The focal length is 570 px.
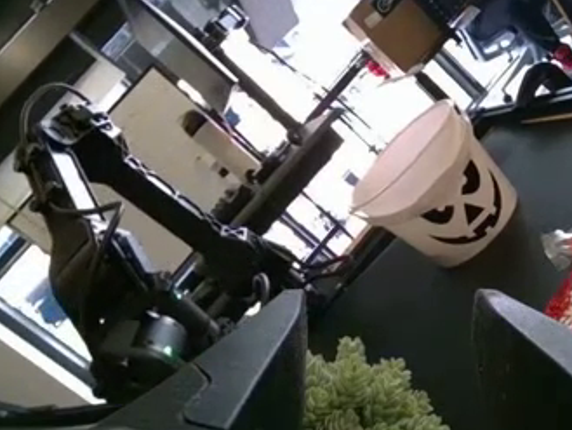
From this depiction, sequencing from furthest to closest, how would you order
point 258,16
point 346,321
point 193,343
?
point 258,16 > point 346,321 > point 193,343

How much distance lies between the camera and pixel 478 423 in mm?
365

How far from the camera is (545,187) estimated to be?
51.9 centimetres

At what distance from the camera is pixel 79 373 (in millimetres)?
3610

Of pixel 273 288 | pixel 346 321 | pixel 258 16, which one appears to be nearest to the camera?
pixel 346 321

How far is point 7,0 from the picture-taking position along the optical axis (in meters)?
3.49

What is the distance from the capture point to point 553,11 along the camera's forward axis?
8.611 ft

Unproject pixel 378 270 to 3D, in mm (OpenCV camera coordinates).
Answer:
(122, 73, 730)

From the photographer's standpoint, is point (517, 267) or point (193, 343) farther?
point (193, 343)

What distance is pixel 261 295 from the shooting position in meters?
0.75

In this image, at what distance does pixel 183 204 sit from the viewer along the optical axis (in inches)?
28.26

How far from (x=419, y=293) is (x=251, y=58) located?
3130 millimetres

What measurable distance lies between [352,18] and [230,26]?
4.255ft

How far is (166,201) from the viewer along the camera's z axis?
70.8 centimetres

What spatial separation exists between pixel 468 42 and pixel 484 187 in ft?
7.22

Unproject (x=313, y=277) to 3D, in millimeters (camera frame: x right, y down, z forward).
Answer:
(44, 93, 842)

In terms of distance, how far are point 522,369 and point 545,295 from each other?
364 mm

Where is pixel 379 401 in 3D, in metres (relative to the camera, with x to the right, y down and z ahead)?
(0.050, 0.098, 0.293)

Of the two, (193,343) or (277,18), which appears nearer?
(193,343)

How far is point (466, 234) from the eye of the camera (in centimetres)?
52.9

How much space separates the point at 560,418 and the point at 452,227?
0.47 metres

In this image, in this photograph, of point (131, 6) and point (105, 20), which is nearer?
point (131, 6)

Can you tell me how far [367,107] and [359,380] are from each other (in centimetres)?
309.0
